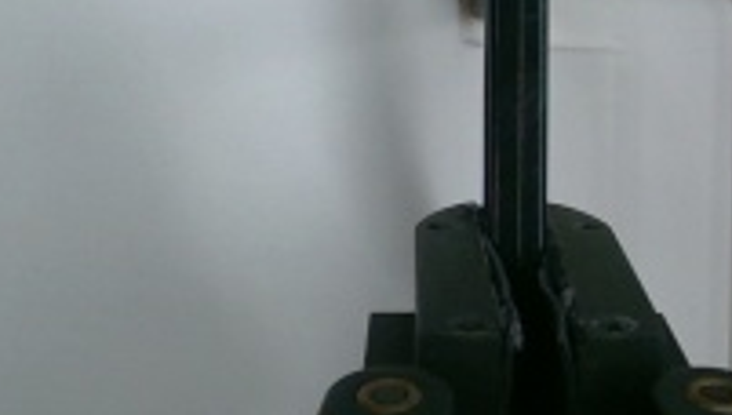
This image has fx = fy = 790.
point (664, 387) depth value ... 70 mm
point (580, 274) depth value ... 86 mm
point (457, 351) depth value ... 77 mm
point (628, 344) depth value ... 73 mm
